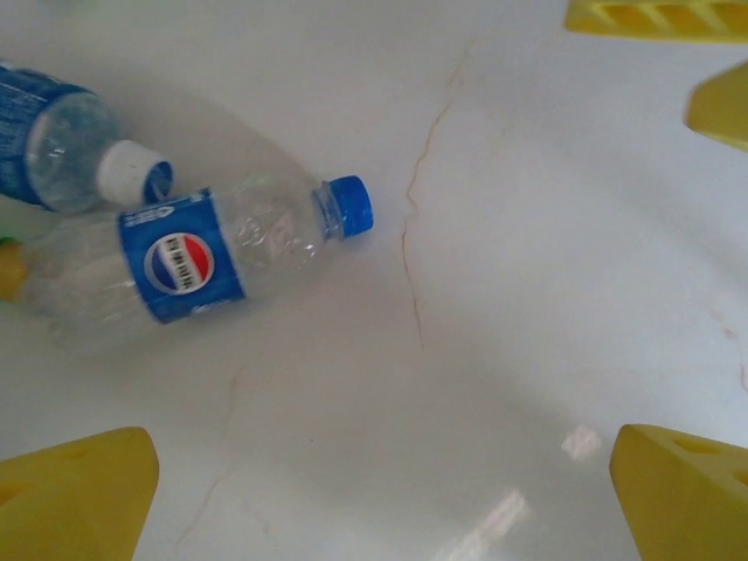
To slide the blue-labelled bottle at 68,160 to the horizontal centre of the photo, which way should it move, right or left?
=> right
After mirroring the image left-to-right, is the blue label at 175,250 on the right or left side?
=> right
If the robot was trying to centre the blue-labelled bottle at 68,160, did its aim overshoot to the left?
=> no
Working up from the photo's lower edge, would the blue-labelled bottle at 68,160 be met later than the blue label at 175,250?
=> yes
